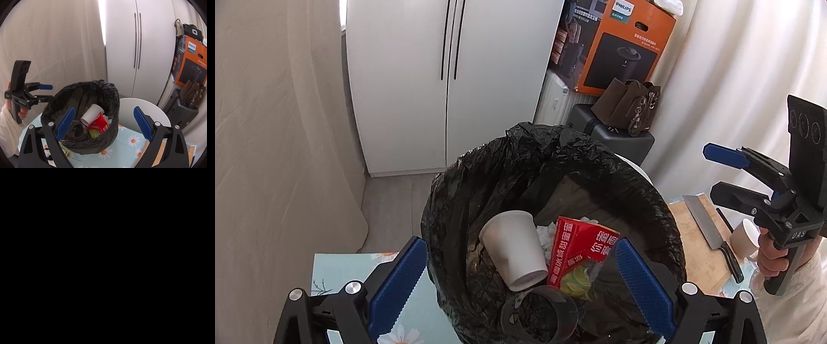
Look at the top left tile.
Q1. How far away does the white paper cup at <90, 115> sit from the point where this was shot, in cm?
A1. 31.4 centimetres.

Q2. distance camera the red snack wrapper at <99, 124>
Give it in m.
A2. 0.263 metres.

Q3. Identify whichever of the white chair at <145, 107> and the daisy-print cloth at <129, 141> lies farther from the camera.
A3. The white chair.

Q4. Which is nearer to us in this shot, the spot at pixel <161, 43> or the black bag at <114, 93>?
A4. The black bag at <114, 93>.

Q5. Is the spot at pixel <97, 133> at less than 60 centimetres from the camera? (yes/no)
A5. Yes.

